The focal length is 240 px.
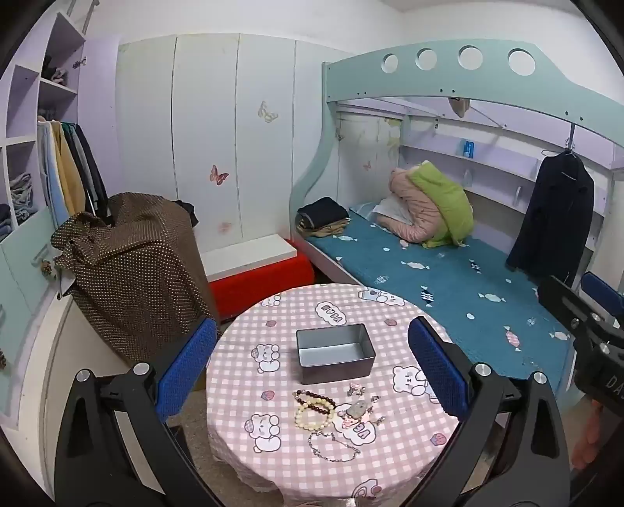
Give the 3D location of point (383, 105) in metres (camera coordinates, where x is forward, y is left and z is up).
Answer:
(1.681, -0.592, 1.218)

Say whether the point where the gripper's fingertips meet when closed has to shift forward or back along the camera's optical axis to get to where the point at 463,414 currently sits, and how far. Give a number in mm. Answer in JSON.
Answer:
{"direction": "back", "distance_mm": 80}

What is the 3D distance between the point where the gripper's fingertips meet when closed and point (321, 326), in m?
0.456

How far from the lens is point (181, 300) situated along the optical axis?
74.6 cm

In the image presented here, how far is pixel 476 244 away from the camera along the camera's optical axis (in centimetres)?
154.6

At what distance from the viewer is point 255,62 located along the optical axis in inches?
44.60

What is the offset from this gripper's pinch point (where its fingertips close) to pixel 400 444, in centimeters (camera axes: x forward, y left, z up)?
(16.1, -15.2, -29.8)

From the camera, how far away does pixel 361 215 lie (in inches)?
76.74

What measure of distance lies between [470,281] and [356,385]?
1.100m

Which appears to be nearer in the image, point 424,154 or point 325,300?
point 325,300

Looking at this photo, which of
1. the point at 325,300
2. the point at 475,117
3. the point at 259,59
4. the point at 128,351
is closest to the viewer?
the point at 325,300

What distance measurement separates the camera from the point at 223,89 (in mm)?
1131

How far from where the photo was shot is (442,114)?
1.559 m

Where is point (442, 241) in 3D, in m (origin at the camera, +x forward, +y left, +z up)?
(1.503, -0.905, 0.070)

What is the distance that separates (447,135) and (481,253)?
1.021 metres

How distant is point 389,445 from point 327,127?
1.776m

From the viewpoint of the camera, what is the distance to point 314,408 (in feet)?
1.205

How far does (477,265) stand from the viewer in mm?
1289

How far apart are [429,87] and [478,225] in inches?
49.85

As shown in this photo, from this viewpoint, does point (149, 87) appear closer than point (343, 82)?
Yes

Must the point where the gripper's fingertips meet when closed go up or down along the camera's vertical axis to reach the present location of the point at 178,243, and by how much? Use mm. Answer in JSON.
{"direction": "up", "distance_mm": 64}

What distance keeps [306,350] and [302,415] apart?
0.513ft

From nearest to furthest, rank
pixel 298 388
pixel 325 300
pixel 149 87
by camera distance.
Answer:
pixel 298 388 → pixel 325 300 → pixel 149 87

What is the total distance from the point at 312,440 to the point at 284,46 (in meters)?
1.896

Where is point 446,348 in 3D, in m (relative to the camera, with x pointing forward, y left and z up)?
(0.075, -0.051, -0.037)

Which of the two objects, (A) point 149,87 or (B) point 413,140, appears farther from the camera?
(B) point 413,140

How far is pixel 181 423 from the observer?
79.2 cm
